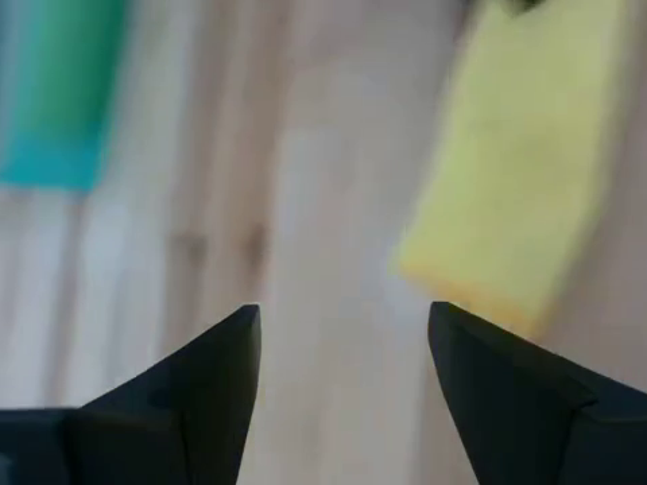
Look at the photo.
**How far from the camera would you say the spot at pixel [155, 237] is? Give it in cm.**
27 centimeters

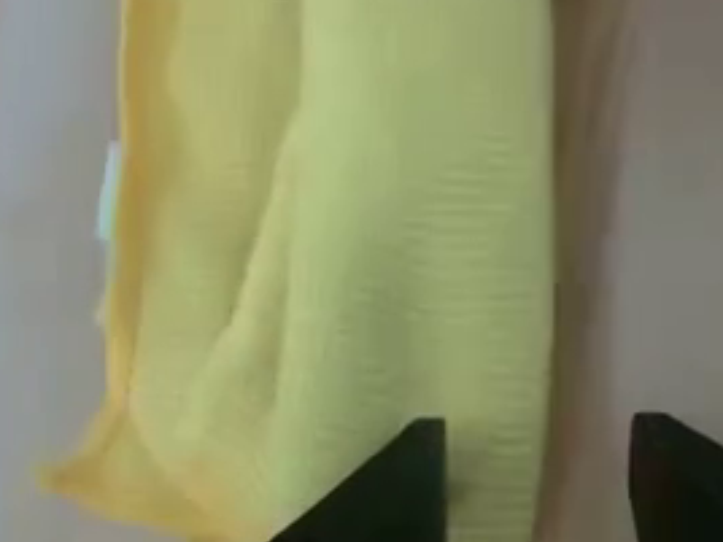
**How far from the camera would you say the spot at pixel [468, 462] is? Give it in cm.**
10 centimeters

